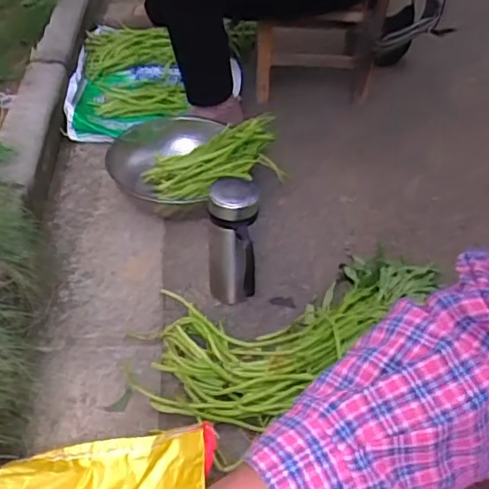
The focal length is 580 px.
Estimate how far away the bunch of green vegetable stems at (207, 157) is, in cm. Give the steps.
Opposite edges: (142, 177), (274, 139)
Actual size: about 30.2 cm
Size in the image = sqrt((274 - 142)^2 + (177 - 139)^2) = 137 px
Distance from the camera = focal length * actual size / size in the image = 580 * 30.2 / 137 = 127.9 cm
